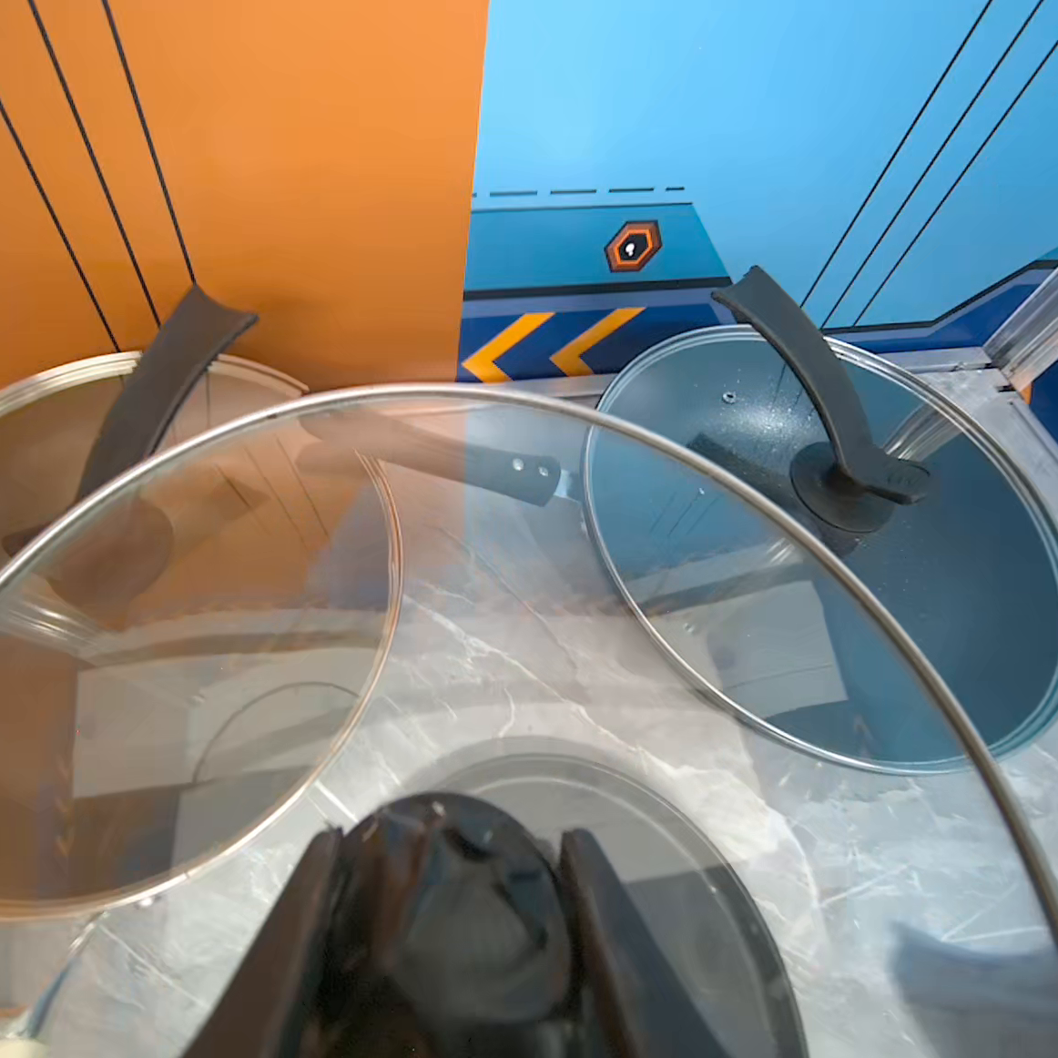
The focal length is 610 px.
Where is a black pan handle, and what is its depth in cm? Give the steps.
Pixel: (763, 306)
Edges: (734, 285), (903, 504)
Size in the image = √((903 - 734)² + (504 - 285)²) = 277 px
Actual size ≈ 14.9 cm
Distance = focal length × actual size / size in the image = 610 × 14.9 / 277 = 32.8 cm
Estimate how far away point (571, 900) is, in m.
0.081
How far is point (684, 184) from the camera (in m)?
0.450
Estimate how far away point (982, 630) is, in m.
0.391
